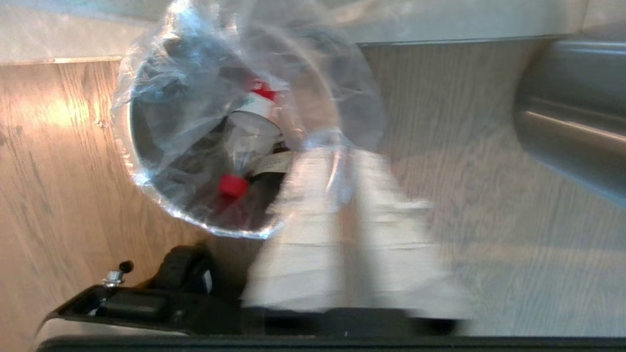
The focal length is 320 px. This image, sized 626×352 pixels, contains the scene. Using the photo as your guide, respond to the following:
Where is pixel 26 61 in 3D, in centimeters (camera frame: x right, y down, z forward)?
(-57.1, -22.9, 62.0)

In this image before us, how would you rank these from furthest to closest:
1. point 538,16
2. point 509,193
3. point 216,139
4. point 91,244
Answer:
point 91,244 → point 509,193 → point 538,16 → point 216,139

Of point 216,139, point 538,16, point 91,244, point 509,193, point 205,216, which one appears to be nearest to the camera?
point 205,216

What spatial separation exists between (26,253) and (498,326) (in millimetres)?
1124

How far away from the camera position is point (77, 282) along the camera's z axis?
2.582ft

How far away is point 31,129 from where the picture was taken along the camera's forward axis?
666mm

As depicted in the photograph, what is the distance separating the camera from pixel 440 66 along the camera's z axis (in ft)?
1.712

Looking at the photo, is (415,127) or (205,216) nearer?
(205,216)

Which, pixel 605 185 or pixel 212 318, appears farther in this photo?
pixel 212 318

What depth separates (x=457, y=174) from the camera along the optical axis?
1.877 feet

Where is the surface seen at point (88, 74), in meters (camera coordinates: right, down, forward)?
(-0.440, -0.200, 0.608)

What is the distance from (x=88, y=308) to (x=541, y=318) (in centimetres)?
84.9

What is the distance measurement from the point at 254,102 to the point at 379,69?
0.258 metres

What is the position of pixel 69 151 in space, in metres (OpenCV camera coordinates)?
(-0.526, -0.054, 0.670)

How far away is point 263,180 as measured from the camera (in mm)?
365

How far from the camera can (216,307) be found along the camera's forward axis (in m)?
0.521

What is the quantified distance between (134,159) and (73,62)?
47.4 centimetres

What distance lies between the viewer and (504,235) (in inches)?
23.55

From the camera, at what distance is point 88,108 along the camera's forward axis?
630 mm

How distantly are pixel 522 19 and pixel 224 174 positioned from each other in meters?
0.506

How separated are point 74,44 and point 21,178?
0.352m

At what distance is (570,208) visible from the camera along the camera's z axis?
568 mm

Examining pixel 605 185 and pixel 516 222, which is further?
pixel 516 222
